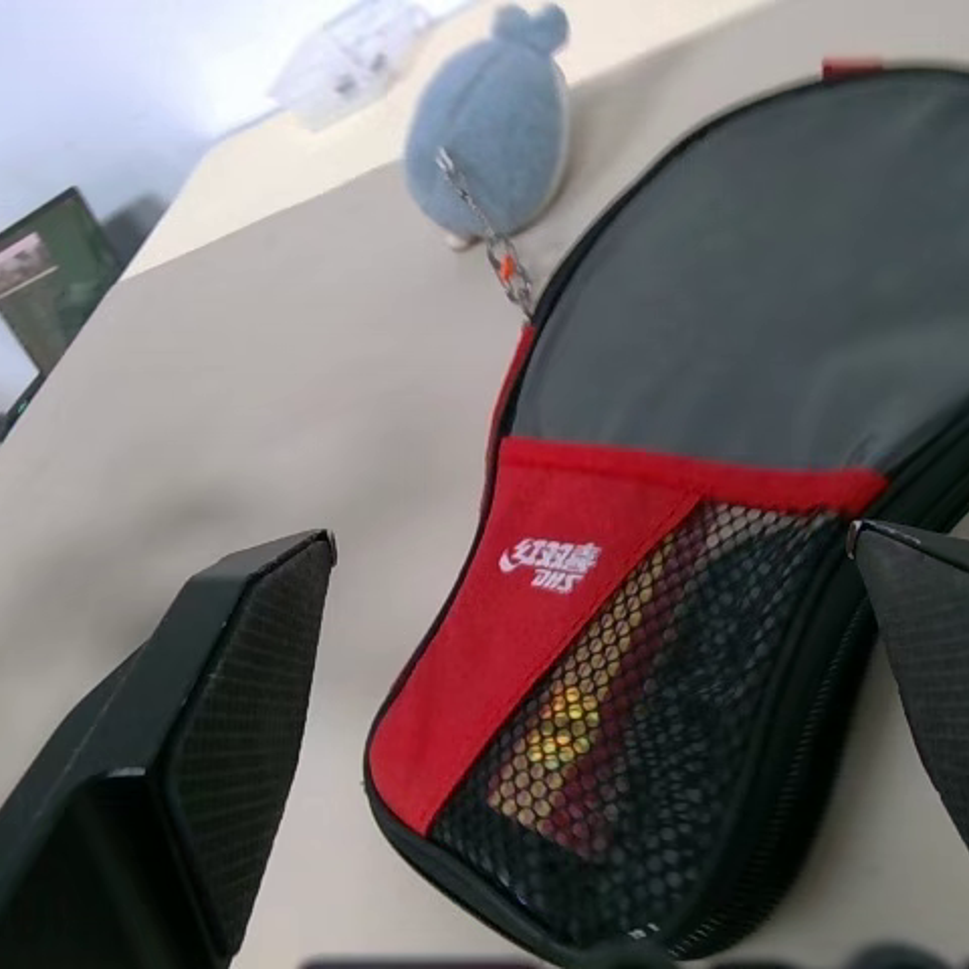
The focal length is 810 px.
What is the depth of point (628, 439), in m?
0.247
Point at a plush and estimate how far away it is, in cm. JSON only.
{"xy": [491, 105], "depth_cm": 35.4}
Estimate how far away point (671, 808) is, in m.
0.167
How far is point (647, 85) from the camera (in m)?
0.389
